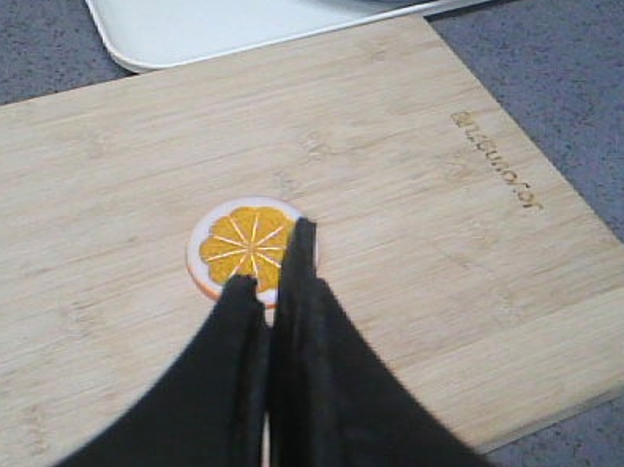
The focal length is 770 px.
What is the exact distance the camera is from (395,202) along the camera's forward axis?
363 mm

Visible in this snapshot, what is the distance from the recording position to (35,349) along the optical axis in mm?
303

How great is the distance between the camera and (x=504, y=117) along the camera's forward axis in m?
0.402

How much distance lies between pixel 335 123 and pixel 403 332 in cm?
12.2

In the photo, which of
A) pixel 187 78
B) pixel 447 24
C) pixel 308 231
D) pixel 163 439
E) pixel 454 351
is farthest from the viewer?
pixel 447 24

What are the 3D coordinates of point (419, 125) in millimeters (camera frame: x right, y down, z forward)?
(55, -56, 396)

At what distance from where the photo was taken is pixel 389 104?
1.327 feet

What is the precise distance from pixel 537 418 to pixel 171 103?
0.226 meters

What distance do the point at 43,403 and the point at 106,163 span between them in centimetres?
12.0

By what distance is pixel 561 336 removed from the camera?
1.068 feet

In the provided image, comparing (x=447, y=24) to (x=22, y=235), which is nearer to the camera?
(x=22, y=235)

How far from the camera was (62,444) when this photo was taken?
0.927ft

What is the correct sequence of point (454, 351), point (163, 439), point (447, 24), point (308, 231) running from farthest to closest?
point (447, 24), point (454, 351), point (308, 231), point (163, 439)

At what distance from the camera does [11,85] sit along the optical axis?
0.413 meters

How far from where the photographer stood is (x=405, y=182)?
0.372 m

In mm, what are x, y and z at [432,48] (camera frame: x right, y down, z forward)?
(68, -106, 436)

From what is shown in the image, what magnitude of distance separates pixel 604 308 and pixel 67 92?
10.80 inches

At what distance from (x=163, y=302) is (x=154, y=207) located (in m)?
0.051

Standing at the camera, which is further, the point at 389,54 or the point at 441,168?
the point at 389,54

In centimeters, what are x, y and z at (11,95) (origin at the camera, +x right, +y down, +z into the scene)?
(-16.2, -7.4, 40.8)

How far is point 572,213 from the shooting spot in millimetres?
364

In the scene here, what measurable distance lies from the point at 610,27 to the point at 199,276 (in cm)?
31.4

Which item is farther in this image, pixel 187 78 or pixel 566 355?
pixel 187 78
